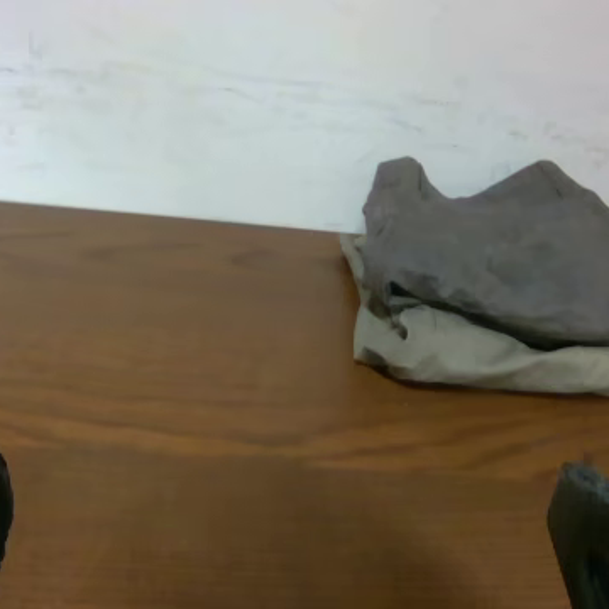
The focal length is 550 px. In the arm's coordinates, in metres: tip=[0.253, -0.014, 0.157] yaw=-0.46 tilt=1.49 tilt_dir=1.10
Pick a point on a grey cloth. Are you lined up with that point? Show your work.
Grey cloth: at (520, 256)
Spot straight below the gripper: below the image
Offset right in the image ≈ 0.199 m
Offset up in the image ≈ 0.342 m
Image right, in the arm's axes = (cos(yaw), sin(yaw)) = (cos(-0.46), sin(-0.46)) = (0.896, -0.444)
Image up, in the arm's axes = (-sin(yaw), cos(yaw)) = (0.444, 0.896)
Move = offset right · image right + offset up · image up = 0.199 · (0.896, -0.444) + 0.342 · (0.444, 0.896) = (0.330, 0.218) m
Target = tip + move = (0.253, -0.014) + (0.330, 0.218) = (0.583, 0.204) m
Length of the move = √(0.330² + 0.218²) = 0.396 m
Lined up (within 0.02 m)? 0.396 ≥ 0.02, so no
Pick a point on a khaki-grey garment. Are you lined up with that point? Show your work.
Khaki-grey garment: at (418, 340)
Spot straight below the gripper: below the image
Offset right in the image ≈ 0.097 m
Offset up in the image ≈ 0.238 m
Image right, in the arm's axes = (cos(yaw), sin(yaw)) = (cos(-0.46), sin(-0.46)) = (0.896, -0.444)
Image up, in the arm's axes = (-sin(yaw), cos(yaw)) = (0.444, 0.896)
Move = offset right · image right + offset up · image up = 0.097 · (0.896, -0.444) + 0.238 · (0.444, 0.896) = (0.193, 0.170) m
Target = tip + move = (0.253, -0.014) + (0.193, 0.170) = (0.446, 0.156) m
Length of the move = √(0.193² + 0.170²) = 0.257 m
Lined up (within 0.02 m)? 0.257 ≥ 0.02, so no
